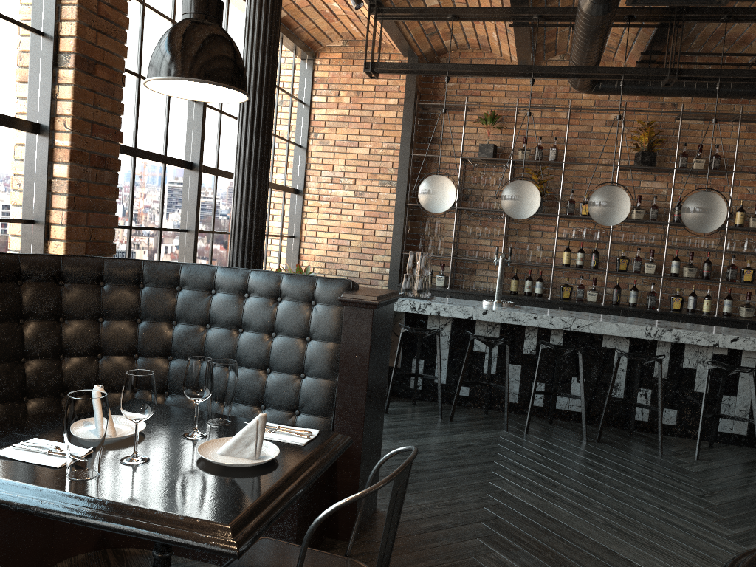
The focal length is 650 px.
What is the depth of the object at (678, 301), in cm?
707.3
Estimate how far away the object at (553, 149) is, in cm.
730.7
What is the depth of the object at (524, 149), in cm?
738.4
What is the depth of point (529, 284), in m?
7.429
